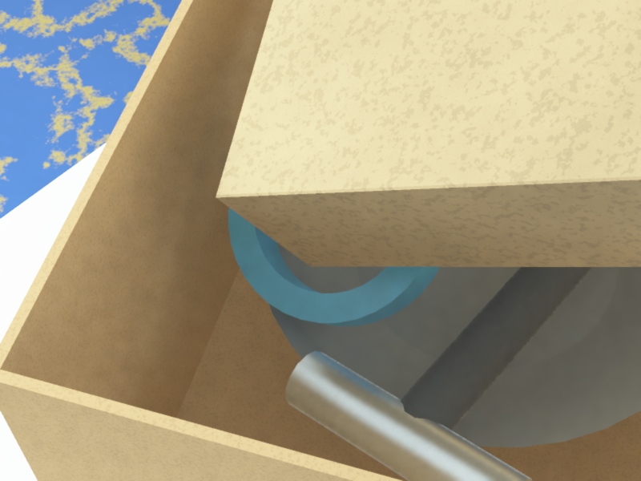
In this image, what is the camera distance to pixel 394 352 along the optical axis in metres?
0.588

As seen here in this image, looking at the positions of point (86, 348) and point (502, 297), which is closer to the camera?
point (86, 348)

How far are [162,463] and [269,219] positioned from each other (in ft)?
0.355

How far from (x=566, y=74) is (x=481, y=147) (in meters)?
0.037

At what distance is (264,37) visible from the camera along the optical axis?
509mm

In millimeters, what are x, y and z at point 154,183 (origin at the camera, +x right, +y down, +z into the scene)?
(-73, -25, 542)

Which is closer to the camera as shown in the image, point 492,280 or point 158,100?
point 158,100

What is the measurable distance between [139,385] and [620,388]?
226mm

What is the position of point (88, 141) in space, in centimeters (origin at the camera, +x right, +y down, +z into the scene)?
(-36.2, -15.5, 191.9)

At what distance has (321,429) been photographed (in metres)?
0.655

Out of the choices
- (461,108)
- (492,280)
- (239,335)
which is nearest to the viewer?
(461,108)

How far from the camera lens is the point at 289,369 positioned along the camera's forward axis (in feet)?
2.218

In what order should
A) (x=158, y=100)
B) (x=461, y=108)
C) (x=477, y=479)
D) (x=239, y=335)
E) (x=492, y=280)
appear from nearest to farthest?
(x=461, y=108) → (x=477, y=479) → (x=158, y=100) → (x=492, y=280) → (x=239, y=335)

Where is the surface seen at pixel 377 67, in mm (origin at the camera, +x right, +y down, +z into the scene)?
(22, -65, 465)

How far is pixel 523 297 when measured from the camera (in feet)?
1.786

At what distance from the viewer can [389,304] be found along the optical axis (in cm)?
54.6

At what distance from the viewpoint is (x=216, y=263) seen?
0.668m

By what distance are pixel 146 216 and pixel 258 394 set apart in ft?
0.536

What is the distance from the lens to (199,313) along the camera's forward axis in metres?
0.657

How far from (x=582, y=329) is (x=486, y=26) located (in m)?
0.205

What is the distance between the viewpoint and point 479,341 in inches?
20.87
